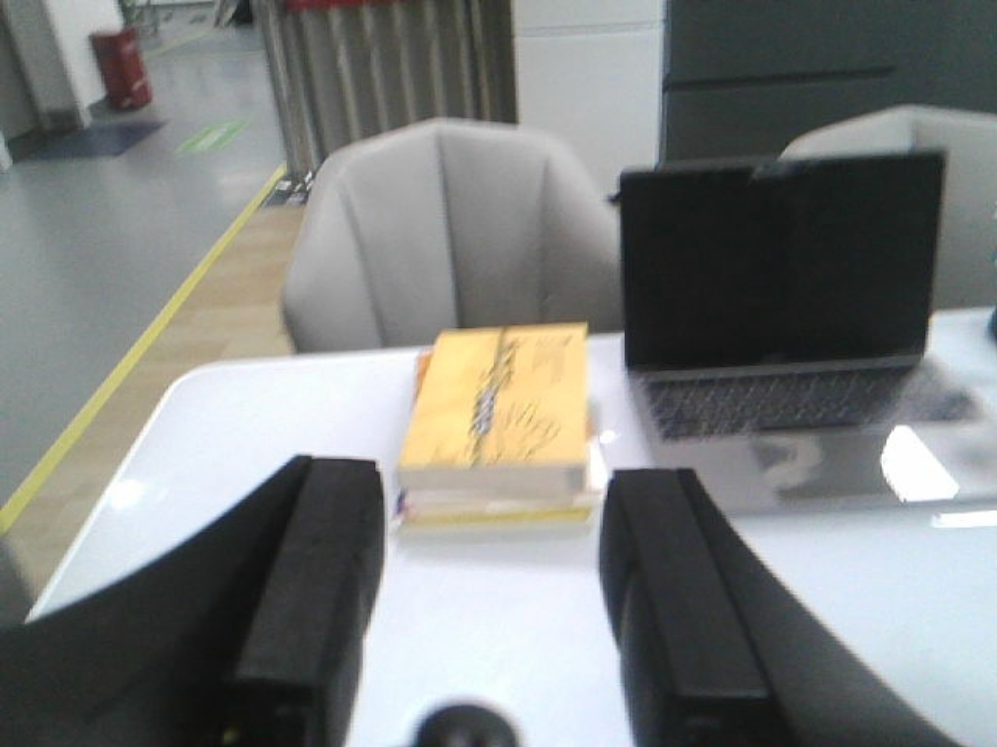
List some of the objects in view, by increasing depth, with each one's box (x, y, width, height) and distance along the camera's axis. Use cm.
- yellow book: [397, 324, 190, 171], 63.2 cm
- laptop: [620, 153, 377, 356], 75.1 cm
- gray chair: [782, 106, 215, 202], 99.5 cm
- gray chair: [284, 120, 338, 232], 109.0 cm

